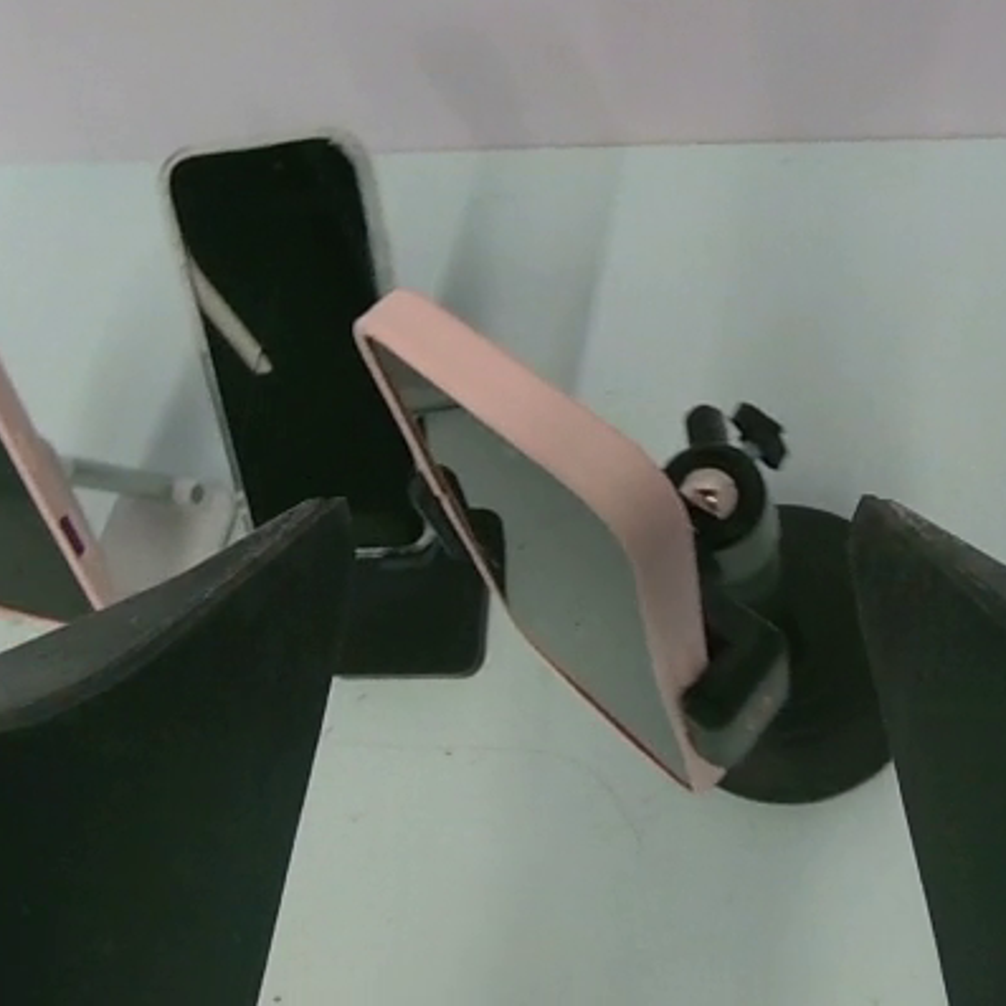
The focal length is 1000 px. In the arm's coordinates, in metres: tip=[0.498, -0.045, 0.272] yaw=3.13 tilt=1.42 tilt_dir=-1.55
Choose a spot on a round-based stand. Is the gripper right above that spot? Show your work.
Round-based stand: at (812, 677)
Spot straight below the gripper: (599, 518)
Offset right in the picture ≈ 0.026 m
Offset up in the picture ≈ 0.036 m, ignoring height (the point only appears below the landing spot because of the viewpoint)
Picture right, in the arm's axes = (cos(yaw), sin(yaw)) = (cos(3.13), sin(3.13)) = (-1.000, 0.012)
Picture up, in the arm's axes = (-sin(yaw), cos(yaw)) = (-0.012, -1.000)
Move = offset right × picture right + offset up × picture up = 0.026 × (-1.000, 0.012) + 0.036 × (-0.012, -1.000) = (-0.026, -0.036) m
Target = tip + move = (0.498, -0.045) + (-0.026, -0.036) = (0.472, -0.081) m
Distance to move = √((-0.026)² + (-0.036)²) = 0.044 m
Lined up (within 0.02 m)? 0.044 ≥ 0.02, so no
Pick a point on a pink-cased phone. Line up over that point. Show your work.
Pink-cased phone: at (546, 525)
Spot straight below the gripper: (599, 518)
Offset right in the picture ≈ -0.015 m
Offset up in the picture ≈ 0.009 m
Picture right, in the arm's axes = (cos(yaw), sin(yaw)) = (cos(3.13), sin(3.13)) = (-1.000, 0.012)
Picture up, in the arm's axes = (-sin(yaw), cos(yaw)) = (-0.012, -1.000)
Move = offset right × picture right + offset up × picture up = -0.015 × (-1.000, 0.012) + 0.009 × (-0.012, -1.000) = (0.015, -0.009) m
Target = tip + move = (0.498, -0.045) + (0.015, -0.009) = (0.513, -0.054) m
Distance to move = √(0.015² + (-0.009)²) = 0.017 m
Lined up to begin with (within 0.02 m)? 0.017 < 0.02, so yes
